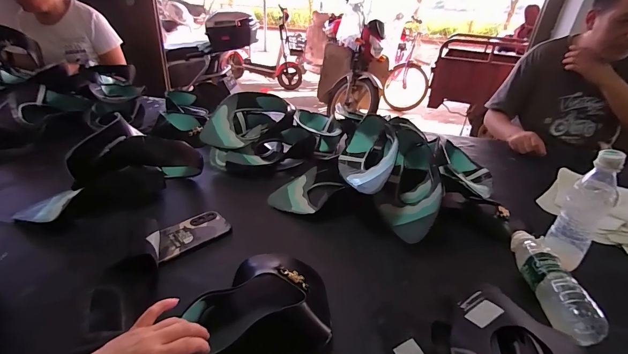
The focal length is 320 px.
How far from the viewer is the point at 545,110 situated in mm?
1212

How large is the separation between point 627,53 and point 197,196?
4.380ft

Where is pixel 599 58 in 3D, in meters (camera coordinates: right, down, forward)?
(0.923, -0.382, 1.035)

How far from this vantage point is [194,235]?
59.0 cm

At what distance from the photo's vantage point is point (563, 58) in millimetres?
1118

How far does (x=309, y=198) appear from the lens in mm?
751

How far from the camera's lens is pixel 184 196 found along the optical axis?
0.709 m

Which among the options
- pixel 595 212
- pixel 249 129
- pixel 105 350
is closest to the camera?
pixel 105 350

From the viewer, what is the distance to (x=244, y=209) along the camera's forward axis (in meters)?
0.683

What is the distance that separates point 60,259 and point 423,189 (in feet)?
2.181

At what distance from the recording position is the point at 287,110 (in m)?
0.889

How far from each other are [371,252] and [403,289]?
9.4 centimetres

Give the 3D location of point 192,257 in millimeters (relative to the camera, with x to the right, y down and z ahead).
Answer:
(-209, 138, 549)

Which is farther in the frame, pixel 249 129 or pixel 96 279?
pixel 249 129

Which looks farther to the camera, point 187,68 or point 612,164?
point 187,68

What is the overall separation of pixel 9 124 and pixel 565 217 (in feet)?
4.419

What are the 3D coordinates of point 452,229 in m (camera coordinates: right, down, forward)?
(0.293, 0.111, 0.679)

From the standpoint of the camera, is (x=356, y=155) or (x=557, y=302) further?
(x=356, y=155)

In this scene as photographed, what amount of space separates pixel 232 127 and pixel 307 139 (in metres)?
0.204

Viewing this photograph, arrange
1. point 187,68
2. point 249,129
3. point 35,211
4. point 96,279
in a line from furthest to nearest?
1. point 187,68
2. point 249,129
3. point 35,211
4. point 96,279

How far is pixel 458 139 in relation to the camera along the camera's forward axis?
1111 millimetres

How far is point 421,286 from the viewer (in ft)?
1.761

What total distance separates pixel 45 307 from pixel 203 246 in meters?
0.223
